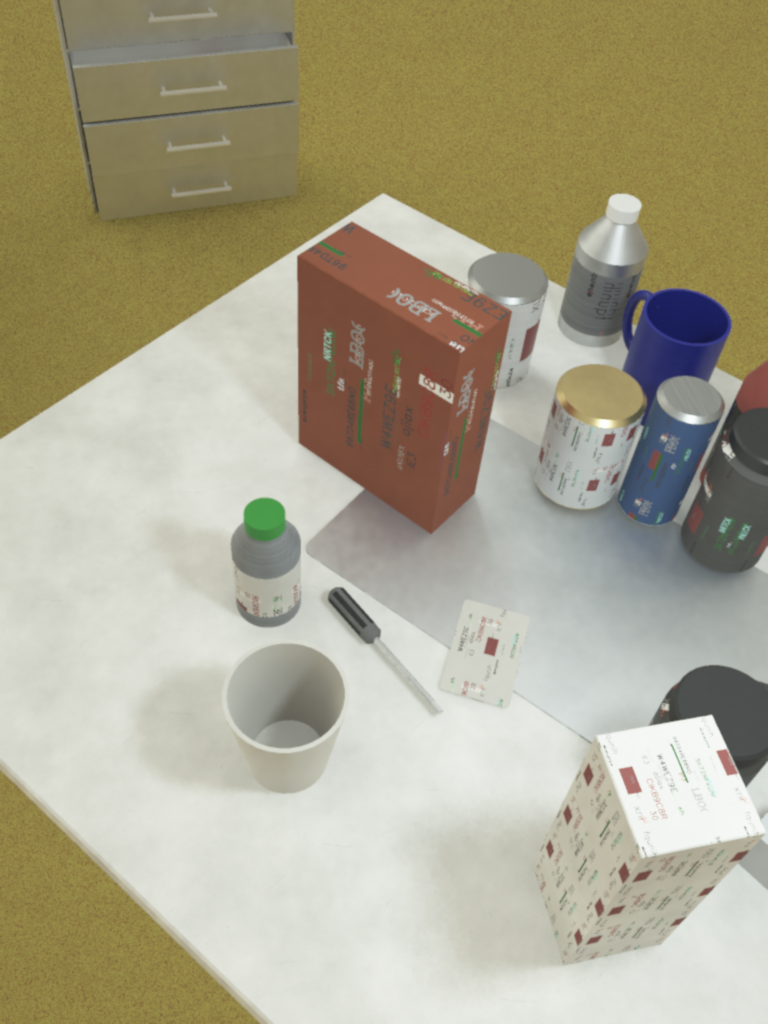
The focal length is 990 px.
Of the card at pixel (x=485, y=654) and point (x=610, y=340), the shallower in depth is the card at pixel (x=485, y=654).
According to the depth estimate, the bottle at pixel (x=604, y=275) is 94.3 cm from the camera.
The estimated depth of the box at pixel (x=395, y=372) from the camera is 74.3 cm.
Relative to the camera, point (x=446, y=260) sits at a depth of 108.7 cm.
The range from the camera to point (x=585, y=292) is 96.6 cm.
